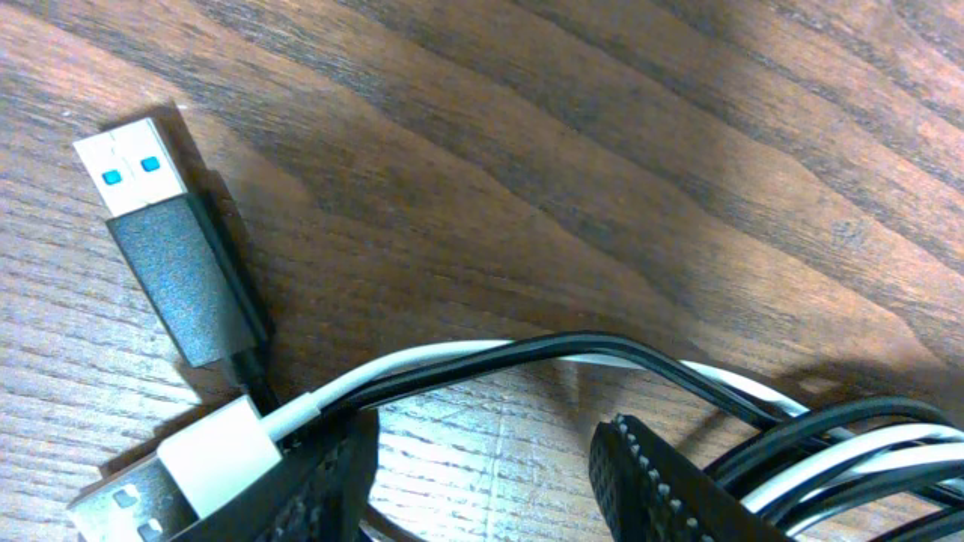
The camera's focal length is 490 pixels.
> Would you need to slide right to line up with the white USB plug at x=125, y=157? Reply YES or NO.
NO
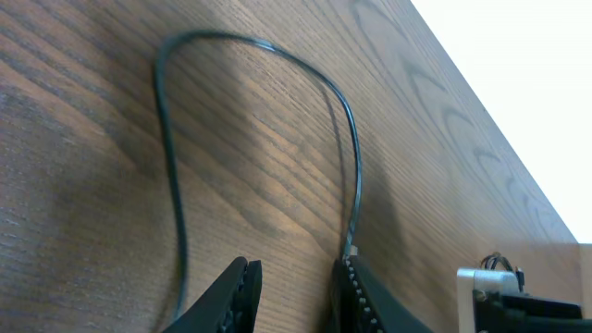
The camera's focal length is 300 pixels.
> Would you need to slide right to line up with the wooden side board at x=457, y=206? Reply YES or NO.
YES
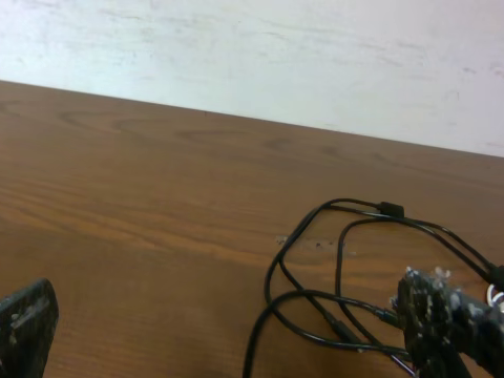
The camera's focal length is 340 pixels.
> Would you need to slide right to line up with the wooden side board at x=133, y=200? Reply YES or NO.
NO
